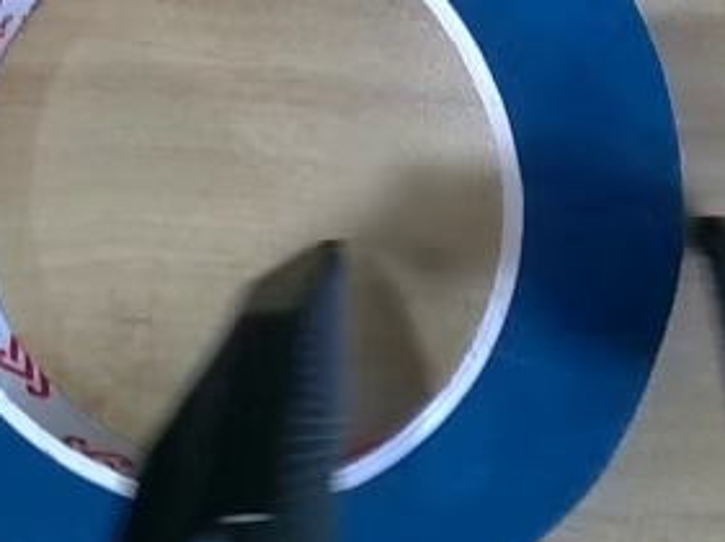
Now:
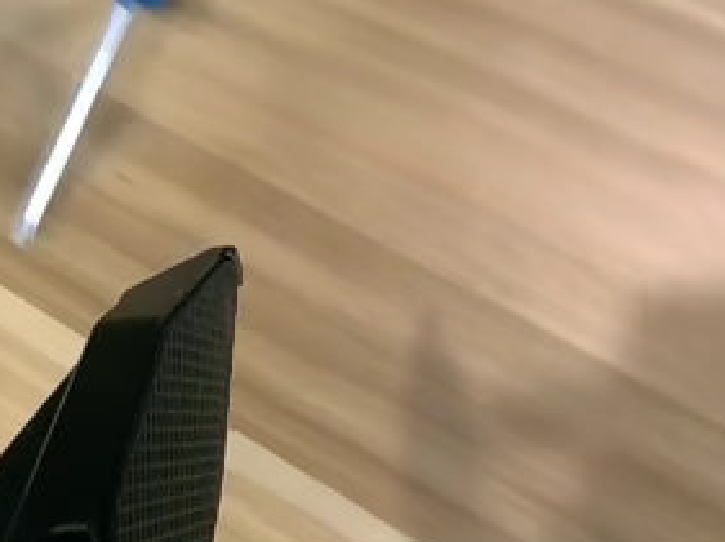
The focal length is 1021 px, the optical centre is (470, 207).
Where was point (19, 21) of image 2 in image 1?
out of view
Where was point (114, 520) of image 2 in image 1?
on the gripper
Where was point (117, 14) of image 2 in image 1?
out of view
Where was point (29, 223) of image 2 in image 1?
out of view
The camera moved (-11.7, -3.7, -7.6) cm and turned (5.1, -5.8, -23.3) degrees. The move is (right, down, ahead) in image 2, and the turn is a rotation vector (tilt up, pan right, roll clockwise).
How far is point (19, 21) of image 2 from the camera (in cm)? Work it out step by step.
In image 1: out of view, so can't triangulate
Depth by eye ≈ 27.6 cm
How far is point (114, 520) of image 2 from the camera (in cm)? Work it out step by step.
In image 1: it moves with the camera, so can't triangulate
Depth by eye ≈ 8.1 cm
